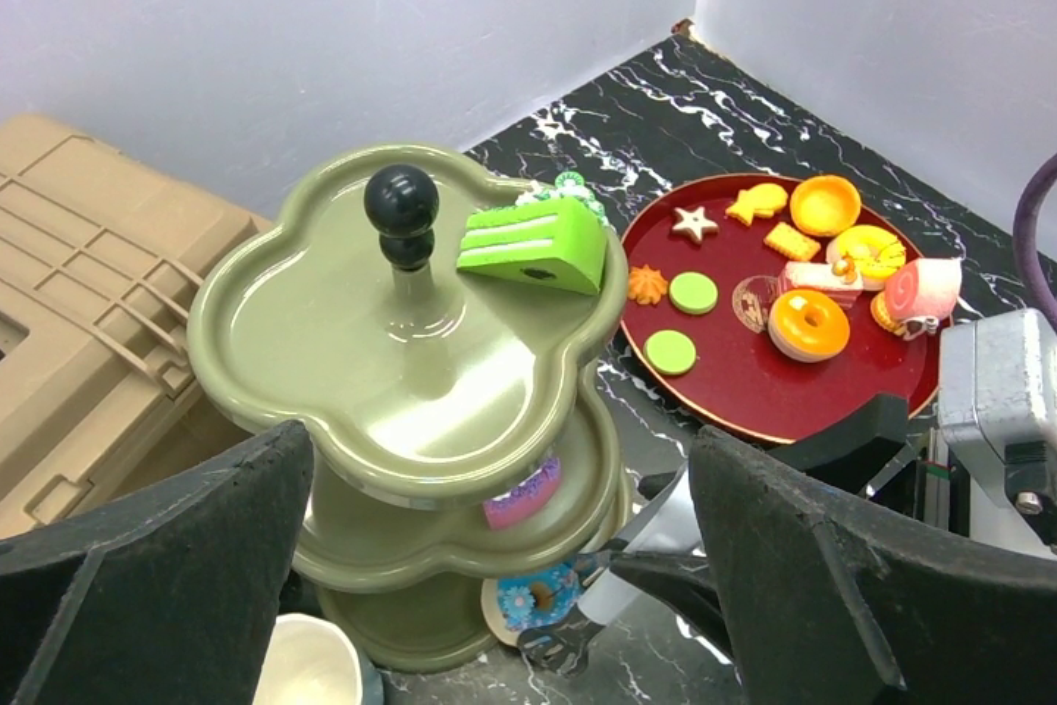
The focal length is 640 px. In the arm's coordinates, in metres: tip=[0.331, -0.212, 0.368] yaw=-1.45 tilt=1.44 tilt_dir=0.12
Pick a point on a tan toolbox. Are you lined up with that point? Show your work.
Tan toolbox: at (59, 243)
Spot straight below the gripper: (500, 639)
Offset right in the picture ≈ -0.258 m
Offset up in the picture ≈ 0.185 m
Picture right, in the arm's axes = (cos(yaw), sin(yaw)) = (cos(-1.45), sin(-1.45)) = (0.121, -0.993)
Picture up, in the arm's axes = (-sin(yaw), cos(yaw)) = (0.993, 0.121)
Move = offset right × picture right + offset up × picture up = -0.258 × (0.121, -0.993) + 0.185 × (0.993, 0.121) = (0.152, 0.279) m
New position = tip + move = (0.331, -0.212) + (0.152, 0.279) = (0.483, 0.067) m
Length of the move = √(0.152² + 0.279²) = 0.318 m
Lined up (within 0.02 m)? 0.318 ≥ 0.02, so no
